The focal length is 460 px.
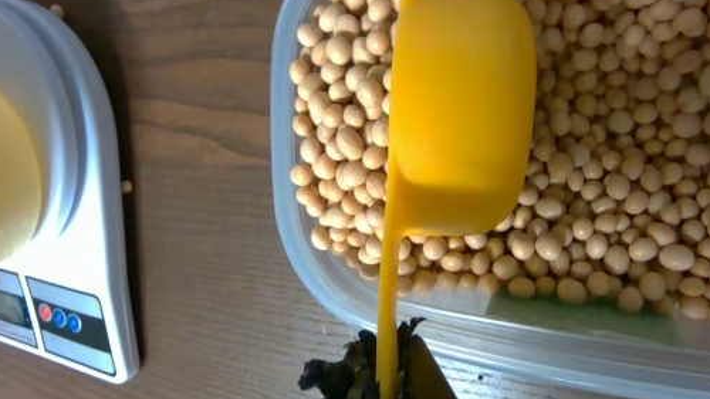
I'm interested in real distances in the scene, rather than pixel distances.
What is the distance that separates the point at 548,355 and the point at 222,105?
0.19 m

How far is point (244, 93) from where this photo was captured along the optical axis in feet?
0.74

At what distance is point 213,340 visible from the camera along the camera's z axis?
0.26 metres

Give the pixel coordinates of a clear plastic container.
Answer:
(520, 330)

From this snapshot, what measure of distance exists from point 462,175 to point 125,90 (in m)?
0.23

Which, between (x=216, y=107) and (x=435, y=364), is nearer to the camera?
(x=435, y=364)

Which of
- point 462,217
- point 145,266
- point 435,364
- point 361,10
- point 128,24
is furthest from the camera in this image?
point 145,266

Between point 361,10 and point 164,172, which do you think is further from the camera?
point 164,172

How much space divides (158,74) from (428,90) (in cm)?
20.1

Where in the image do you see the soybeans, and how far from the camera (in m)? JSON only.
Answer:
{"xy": [662, 171], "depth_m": 0.124}

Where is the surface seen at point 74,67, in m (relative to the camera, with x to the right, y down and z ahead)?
(-0.144, -0.068, 0.242)

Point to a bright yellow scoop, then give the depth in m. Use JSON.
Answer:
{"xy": [460, 114], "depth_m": 0.092}

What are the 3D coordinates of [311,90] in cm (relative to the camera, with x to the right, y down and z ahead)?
(-1.2, -3.0, 12.8)

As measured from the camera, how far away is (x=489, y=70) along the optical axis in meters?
0.09

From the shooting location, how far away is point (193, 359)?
0.27m

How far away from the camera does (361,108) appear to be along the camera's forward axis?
127mm

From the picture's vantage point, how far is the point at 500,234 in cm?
13.3

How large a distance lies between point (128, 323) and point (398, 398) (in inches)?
9.72

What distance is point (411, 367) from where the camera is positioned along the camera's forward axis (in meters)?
0.07

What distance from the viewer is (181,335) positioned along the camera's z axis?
0.27 m
